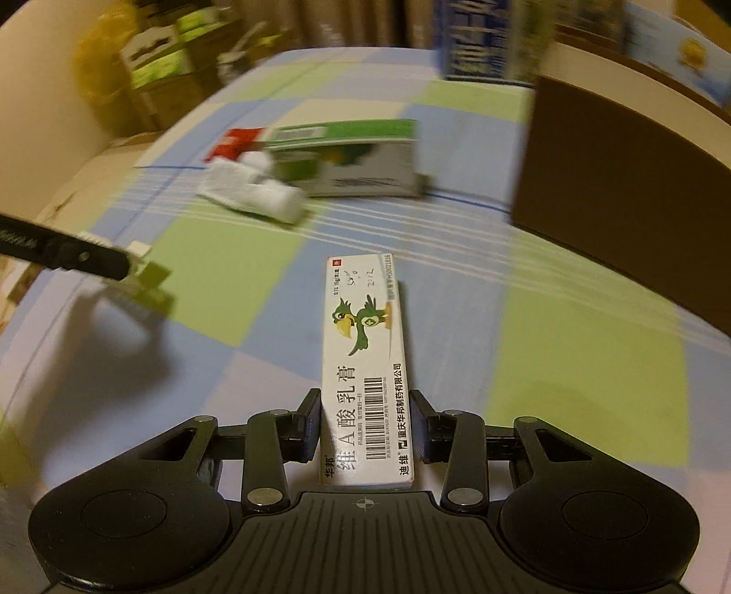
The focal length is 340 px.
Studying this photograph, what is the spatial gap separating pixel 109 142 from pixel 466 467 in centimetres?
193.4

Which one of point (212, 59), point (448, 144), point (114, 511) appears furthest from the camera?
point (212, 59)

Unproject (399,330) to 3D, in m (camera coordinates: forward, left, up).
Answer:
(0.148, -0.015, -0.006)

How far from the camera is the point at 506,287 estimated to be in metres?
0.206

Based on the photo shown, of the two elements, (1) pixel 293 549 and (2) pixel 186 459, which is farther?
(2) pixel 186 459

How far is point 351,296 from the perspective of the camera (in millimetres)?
159

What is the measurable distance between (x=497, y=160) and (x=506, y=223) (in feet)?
0.297

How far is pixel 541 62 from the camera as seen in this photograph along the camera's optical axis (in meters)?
0.345

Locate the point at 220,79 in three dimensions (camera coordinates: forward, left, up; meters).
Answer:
(0.957, 0.530, 0.871)

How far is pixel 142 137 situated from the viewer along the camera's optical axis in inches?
42.74

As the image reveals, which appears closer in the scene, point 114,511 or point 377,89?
point 114,511

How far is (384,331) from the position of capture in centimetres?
14.8

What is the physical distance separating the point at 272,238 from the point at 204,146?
229 mm

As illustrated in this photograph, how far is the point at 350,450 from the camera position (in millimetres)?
122

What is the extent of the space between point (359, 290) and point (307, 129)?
160 mm

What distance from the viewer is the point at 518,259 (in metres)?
0.217

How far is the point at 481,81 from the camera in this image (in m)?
0.392

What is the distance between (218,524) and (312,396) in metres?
0.083

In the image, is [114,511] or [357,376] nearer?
[114,511]

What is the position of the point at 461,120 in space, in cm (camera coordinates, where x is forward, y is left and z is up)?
(32.7, -10.8, 21.8)

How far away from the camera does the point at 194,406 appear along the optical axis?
0.585 ft

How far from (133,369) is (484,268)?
24.9 cm

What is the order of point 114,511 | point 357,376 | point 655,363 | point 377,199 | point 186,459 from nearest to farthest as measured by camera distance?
1. point 114,511
2. point 186,459
3. point 357,376
4. point 655,363
5. point 377,199
